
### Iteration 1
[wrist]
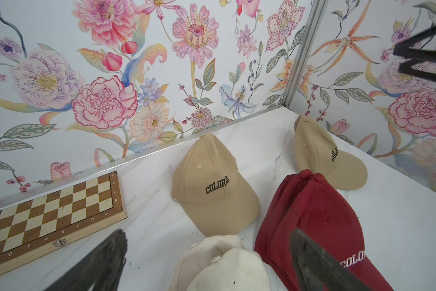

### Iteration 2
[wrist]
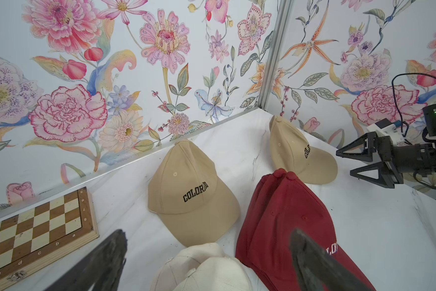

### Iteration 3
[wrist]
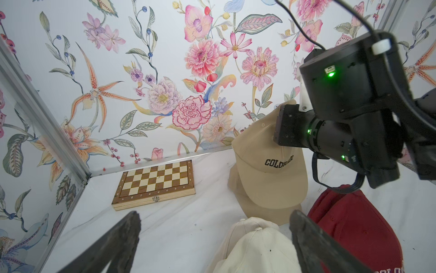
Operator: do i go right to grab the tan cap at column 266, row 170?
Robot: Yes.
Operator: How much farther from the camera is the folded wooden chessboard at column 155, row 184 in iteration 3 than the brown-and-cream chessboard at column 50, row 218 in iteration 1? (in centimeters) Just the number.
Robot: 14.3
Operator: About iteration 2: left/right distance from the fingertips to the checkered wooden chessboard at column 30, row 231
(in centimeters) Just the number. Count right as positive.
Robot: -33.9
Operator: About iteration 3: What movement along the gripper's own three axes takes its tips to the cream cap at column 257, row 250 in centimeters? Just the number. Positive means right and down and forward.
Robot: (+6.9, +18.9, +8.2)
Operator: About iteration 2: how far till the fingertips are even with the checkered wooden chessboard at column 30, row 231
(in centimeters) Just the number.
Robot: 15.0
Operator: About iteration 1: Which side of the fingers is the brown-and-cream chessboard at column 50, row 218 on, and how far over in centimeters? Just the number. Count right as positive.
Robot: -31.9
